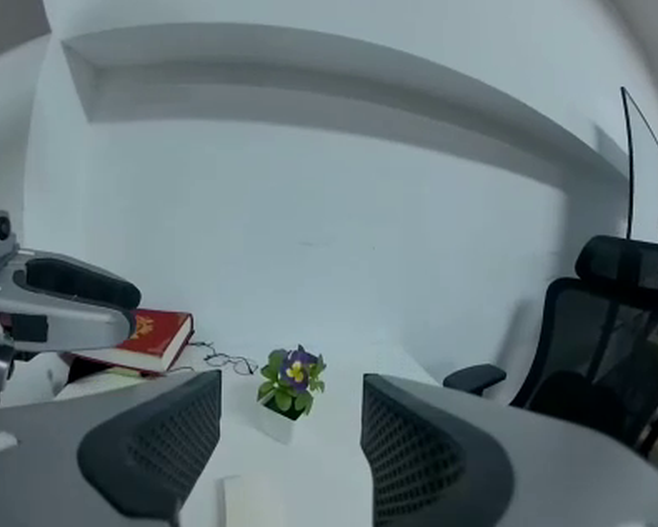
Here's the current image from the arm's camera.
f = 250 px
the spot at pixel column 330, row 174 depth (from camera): 600mm.
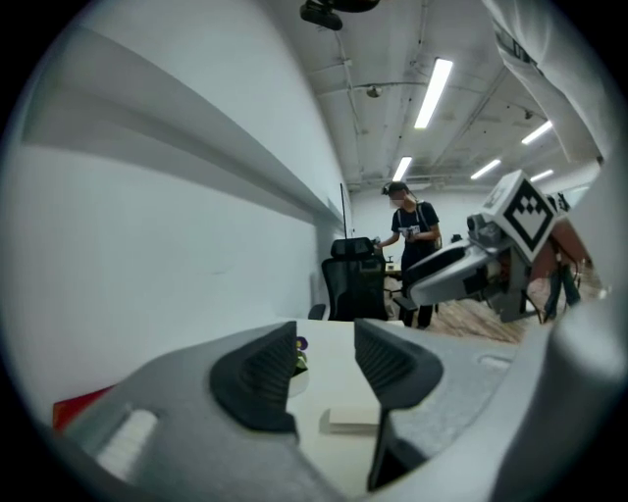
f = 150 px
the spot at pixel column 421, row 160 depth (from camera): 3057mm.
